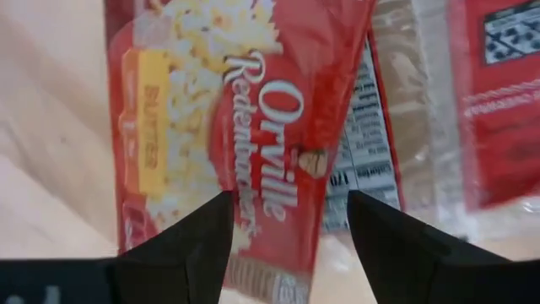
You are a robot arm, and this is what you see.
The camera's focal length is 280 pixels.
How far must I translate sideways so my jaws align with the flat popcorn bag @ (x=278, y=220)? 7 millimetres left
